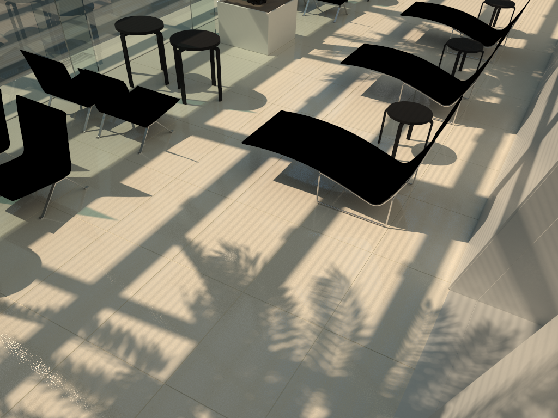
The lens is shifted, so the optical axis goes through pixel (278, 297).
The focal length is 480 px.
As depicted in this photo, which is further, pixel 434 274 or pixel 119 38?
pixel 119 38

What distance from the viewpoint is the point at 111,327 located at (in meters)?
4.02

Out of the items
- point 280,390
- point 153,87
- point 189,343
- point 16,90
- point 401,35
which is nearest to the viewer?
point 280,390

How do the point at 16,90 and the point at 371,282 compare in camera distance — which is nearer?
the point at 371,282

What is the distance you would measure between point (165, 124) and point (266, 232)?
260 centimetres

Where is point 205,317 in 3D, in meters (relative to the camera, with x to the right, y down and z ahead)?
(-0.64, 0.18, 4.13)

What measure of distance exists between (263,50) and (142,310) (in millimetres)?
5908

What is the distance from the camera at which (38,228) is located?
4.84 m

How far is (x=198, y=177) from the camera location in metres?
5.57

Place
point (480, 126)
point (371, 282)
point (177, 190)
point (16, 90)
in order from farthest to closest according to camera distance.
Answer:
1. point (480, 126)
2. point (16, 90)
3. point (177, 190)
4. point (371, 282)

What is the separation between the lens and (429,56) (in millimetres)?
8335

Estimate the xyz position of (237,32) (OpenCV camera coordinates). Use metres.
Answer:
(-0.71, -4.52, 8.12)

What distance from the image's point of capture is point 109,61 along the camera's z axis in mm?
7374

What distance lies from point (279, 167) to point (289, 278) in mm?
1908

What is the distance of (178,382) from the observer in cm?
368

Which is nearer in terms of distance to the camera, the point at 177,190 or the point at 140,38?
the point at 177,190

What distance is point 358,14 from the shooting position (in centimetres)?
973

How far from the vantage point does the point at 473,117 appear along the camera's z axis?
270 inches

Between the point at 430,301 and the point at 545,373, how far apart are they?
280 centimetres

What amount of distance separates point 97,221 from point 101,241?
1.08 feet

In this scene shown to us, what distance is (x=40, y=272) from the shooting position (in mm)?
4422

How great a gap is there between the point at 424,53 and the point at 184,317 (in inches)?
281

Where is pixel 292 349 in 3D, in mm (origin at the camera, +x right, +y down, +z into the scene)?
(115, 435, 3937)
